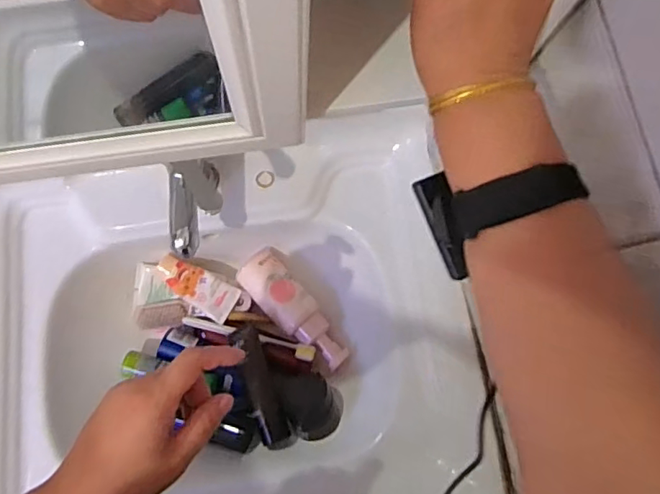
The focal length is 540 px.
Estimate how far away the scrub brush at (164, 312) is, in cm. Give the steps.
Edges: (135, 320), (187, 309)
Actual size across the view ≈ 7.5 cm
Apparent size = sqrt((187 - 135)^2 + (320 - 309)^2) = 53 px
Depth = focal length * actual size / apparent size = 540 * 7.5 / 53 = 76.4 cm
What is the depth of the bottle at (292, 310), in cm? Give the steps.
Edges: (250, 258), (343, 364)
Actual size across the view ≈ 19.2 cm
Apparent size = sqrt((343 - 250)^2 + (364 - 258)^2) = 141 px
Depth = focal length * actual size / apparent size = 540 * 19.2 / 141 = 73.5 cm
